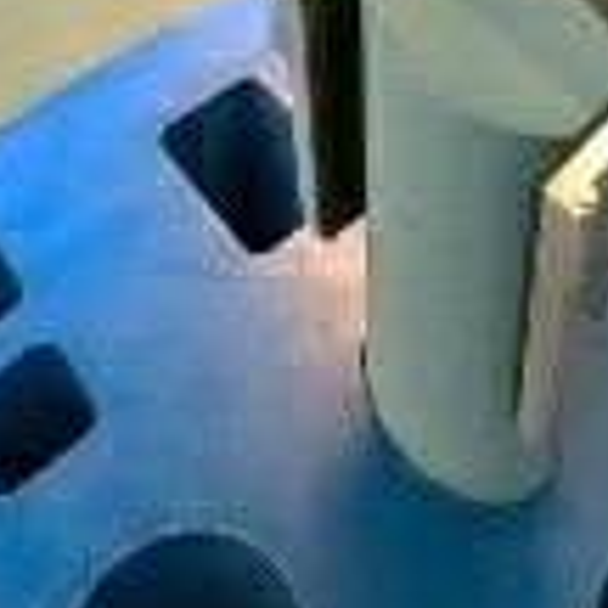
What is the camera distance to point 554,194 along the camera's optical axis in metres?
0.110

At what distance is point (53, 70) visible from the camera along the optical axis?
0.327 metres

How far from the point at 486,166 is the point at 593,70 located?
18 millimetres

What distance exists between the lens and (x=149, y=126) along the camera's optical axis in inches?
8.76

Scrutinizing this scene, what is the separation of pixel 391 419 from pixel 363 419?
0.012 metres

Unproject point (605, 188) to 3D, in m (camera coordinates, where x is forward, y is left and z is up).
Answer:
(0.105, -0.037, 0.011)

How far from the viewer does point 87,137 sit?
0.729ft

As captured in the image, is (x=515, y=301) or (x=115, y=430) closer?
(x=515, y=301)

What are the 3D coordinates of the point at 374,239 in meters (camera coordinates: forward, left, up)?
(0.142, -0.012, 0.007)

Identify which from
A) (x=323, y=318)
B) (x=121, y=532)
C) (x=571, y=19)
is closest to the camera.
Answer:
(x=571, y=19)

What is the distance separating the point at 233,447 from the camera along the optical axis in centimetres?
16.8

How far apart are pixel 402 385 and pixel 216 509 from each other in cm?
3.9

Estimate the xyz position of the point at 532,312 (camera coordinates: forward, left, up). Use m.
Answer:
(0.123, -0.032, -0.001)

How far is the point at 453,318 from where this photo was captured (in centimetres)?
13.3

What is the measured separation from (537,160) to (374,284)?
39mm

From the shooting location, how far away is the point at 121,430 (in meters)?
0.173

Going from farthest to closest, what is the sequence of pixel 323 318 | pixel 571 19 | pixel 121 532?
pixel 323 318 > pixel 121 532 > pixel 571 19

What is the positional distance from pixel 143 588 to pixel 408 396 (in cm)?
5.6

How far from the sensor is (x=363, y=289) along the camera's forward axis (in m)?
0.188

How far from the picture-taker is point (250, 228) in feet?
0.836

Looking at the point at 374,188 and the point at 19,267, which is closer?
the point at 374,188
